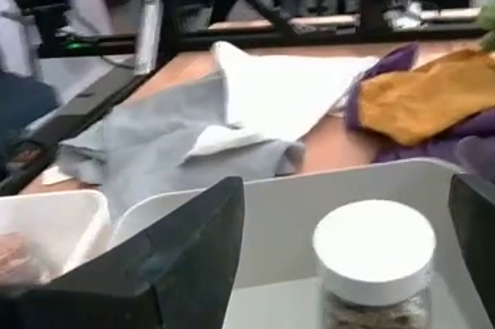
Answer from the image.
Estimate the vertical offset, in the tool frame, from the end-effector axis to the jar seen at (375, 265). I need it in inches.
down: 1.8
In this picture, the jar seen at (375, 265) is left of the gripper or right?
right
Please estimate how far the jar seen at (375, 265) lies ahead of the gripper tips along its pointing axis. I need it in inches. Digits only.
1.2
